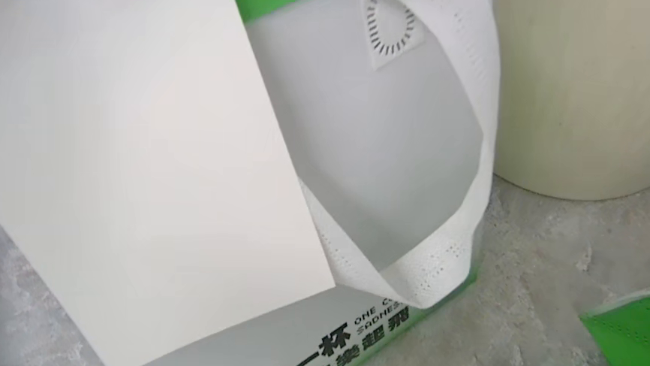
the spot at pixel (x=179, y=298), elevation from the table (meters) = 0.179
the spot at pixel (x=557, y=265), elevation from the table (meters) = 0.000
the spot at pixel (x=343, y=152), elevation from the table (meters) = 0.190
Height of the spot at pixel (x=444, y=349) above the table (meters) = 0.000
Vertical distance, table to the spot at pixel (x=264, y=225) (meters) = 0.194
